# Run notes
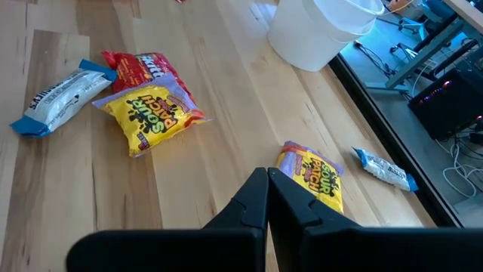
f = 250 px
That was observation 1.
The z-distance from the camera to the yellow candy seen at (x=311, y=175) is 24.2 cm.
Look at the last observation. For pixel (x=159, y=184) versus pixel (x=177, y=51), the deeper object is pixel (x=177, y=51).
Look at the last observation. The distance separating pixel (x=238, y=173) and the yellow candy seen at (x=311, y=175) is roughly 7.2 cm.
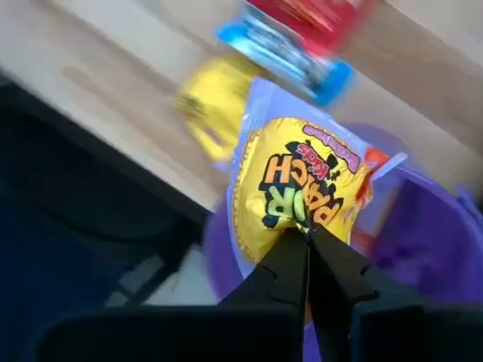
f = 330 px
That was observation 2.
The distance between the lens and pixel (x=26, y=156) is 39.0 cm.
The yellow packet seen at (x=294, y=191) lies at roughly 10.2 cm from the camera.
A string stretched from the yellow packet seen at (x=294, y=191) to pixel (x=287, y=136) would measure 1.9 cm.
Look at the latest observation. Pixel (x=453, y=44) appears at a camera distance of 19.3 cm.
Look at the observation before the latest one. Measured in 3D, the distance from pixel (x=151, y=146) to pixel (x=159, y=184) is 3.2 cm.
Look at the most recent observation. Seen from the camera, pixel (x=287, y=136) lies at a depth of 10.7 cm.
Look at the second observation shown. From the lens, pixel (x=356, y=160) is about 10.9 cm away.
